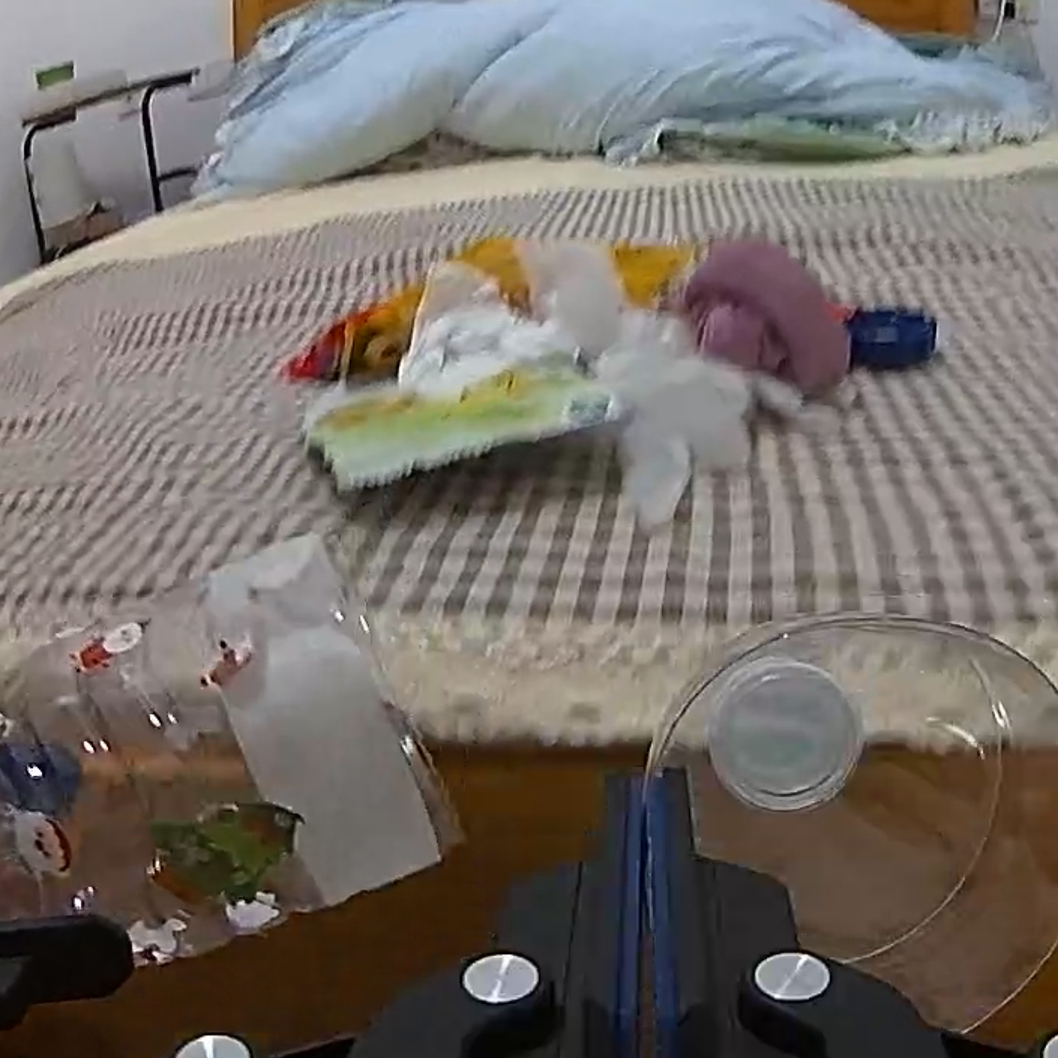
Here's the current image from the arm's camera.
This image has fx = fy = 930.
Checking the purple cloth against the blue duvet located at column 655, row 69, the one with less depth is the purple cloth.
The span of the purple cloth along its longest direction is 2.9 inches.
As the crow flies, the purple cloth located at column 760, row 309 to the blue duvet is 39.7 inches.
